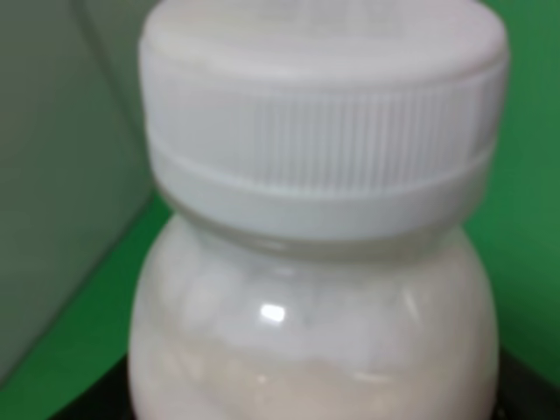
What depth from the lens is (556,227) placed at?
0.26 meters

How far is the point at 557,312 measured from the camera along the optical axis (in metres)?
0.23

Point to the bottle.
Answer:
(315, 290)
